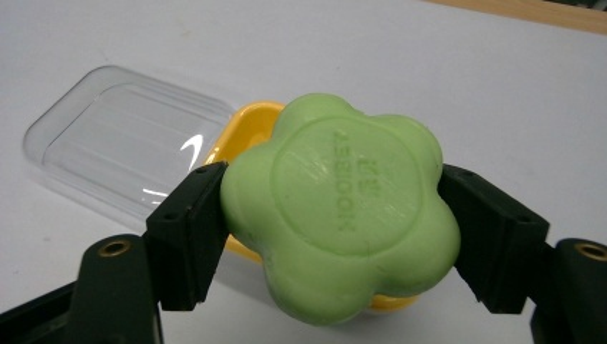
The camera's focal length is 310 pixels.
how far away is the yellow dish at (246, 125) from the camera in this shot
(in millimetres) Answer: Roughly 198 mm from the viewpoint.
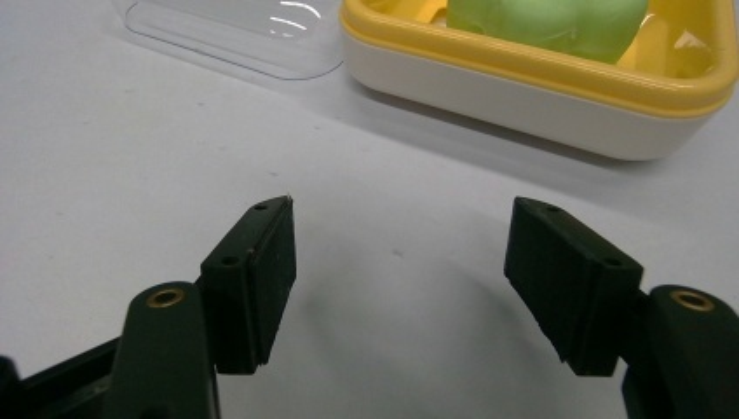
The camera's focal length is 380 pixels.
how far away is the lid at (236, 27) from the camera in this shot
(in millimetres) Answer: Roughly 192 mm from the viewpoint.
